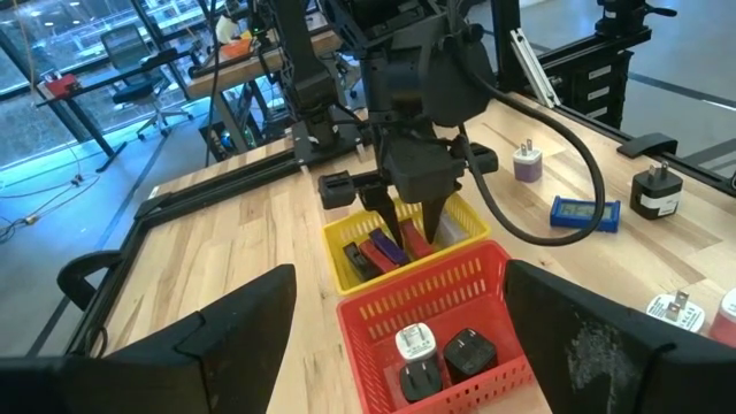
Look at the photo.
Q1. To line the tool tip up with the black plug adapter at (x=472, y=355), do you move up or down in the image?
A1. down

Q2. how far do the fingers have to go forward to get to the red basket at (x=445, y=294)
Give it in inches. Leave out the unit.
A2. 7.8

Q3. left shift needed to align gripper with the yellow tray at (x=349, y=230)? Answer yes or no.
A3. Yes.

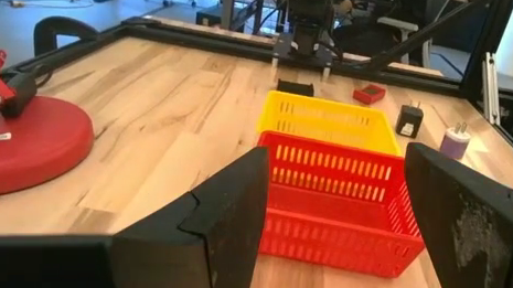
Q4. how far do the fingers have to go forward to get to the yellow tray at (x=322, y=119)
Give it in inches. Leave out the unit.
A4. 13.0

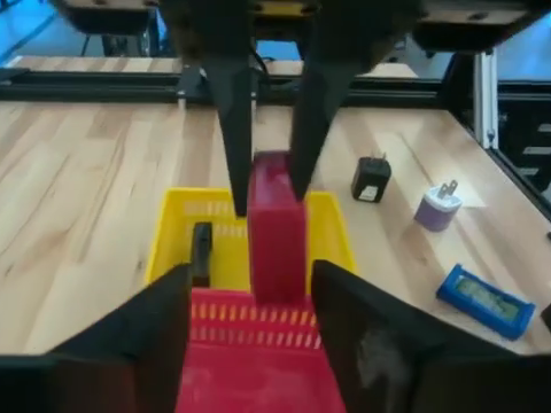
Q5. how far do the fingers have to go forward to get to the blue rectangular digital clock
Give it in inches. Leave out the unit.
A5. 6.2

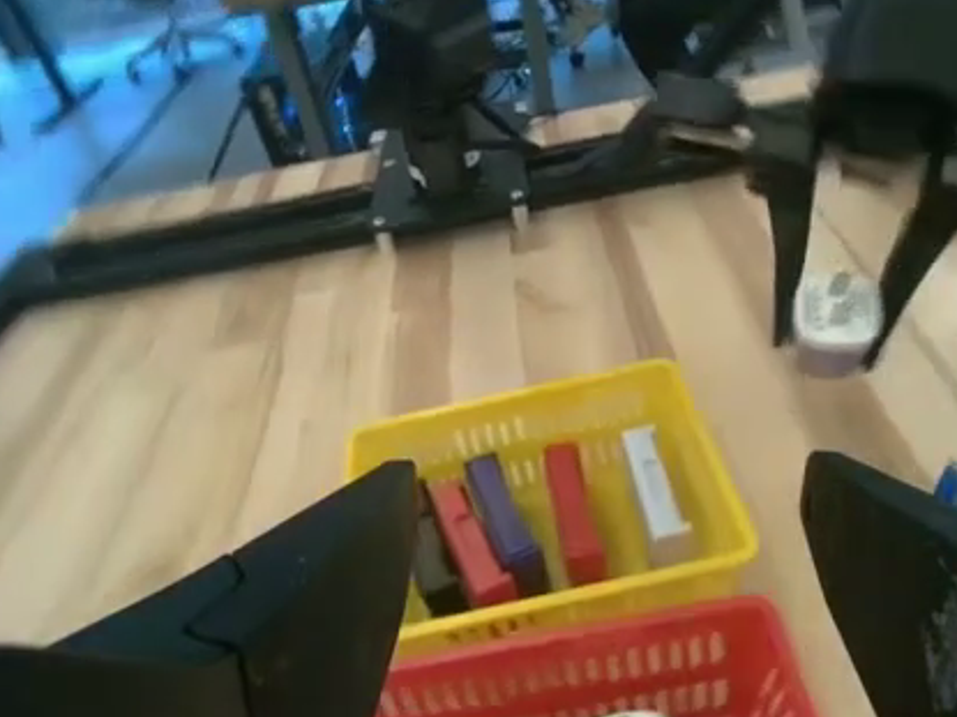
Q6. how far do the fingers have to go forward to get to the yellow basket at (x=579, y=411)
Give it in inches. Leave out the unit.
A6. 8.6

